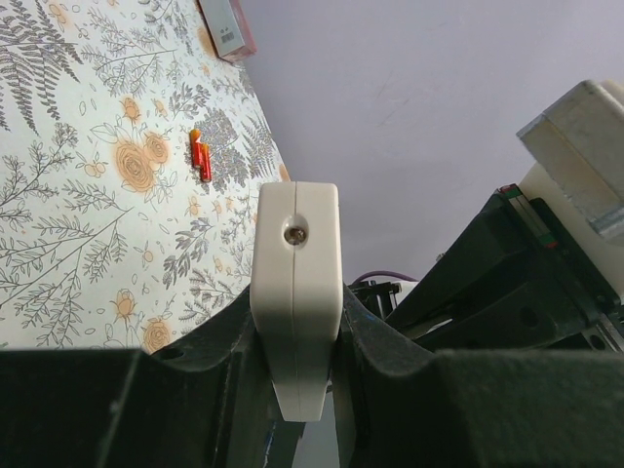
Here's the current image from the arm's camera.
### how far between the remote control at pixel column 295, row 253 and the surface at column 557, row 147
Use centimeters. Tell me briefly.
I get 8.2 centimetres.

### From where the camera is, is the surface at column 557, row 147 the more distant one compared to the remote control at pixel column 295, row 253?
yes

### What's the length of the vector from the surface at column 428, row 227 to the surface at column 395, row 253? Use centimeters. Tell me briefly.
My estimate is 8.4 centimetres.

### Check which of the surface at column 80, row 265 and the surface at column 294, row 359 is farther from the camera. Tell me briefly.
Looks like the surface at column 80, row 265.

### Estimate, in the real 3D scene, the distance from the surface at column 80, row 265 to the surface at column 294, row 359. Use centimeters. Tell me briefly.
Close to 20.1 centimetres.

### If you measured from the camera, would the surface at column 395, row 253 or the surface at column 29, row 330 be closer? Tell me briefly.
Closer: the surface at column 29, row 330

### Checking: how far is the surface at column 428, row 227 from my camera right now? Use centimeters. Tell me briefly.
Roughly 73.2 centimetres from the viewpoint.

